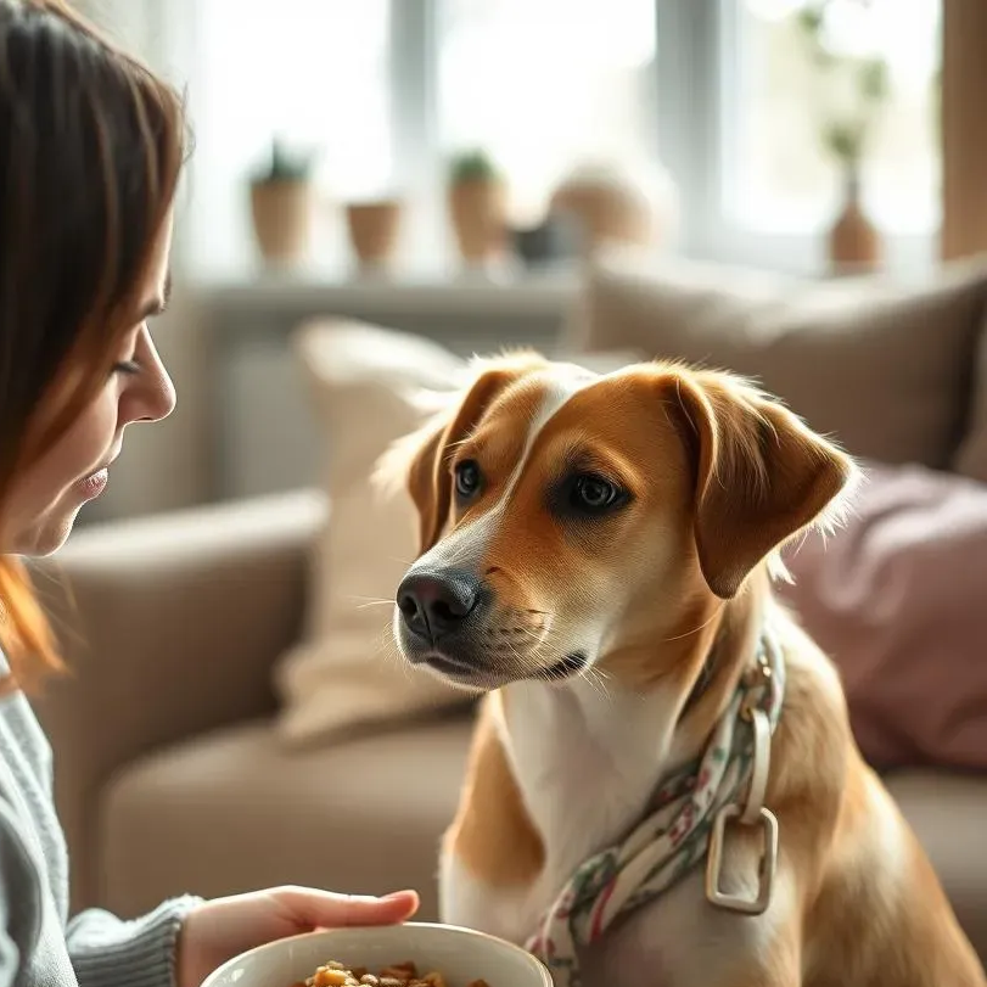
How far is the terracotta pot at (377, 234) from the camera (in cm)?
302.7
